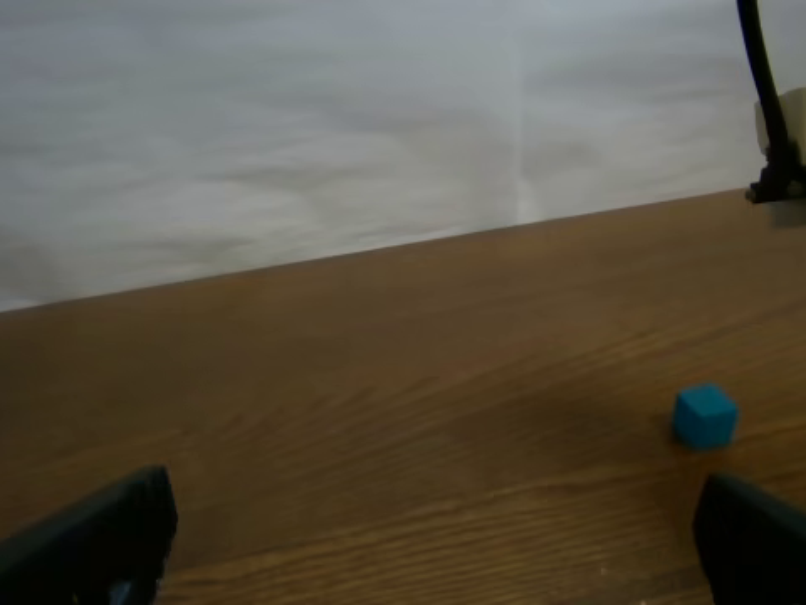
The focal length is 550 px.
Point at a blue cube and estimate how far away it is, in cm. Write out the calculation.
Pixel: (706, 417)
Opposite edges: (705, 384), (705, 449)
Size in the image = 449 - 384 = 65 px
True size ≈ 4.0 cm
Depth = focal length * true size / size in the image = 550 * 4.0 / 65 = 33.8 cm
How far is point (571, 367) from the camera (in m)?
0.416
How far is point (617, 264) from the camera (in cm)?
56.0
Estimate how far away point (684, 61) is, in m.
0.626
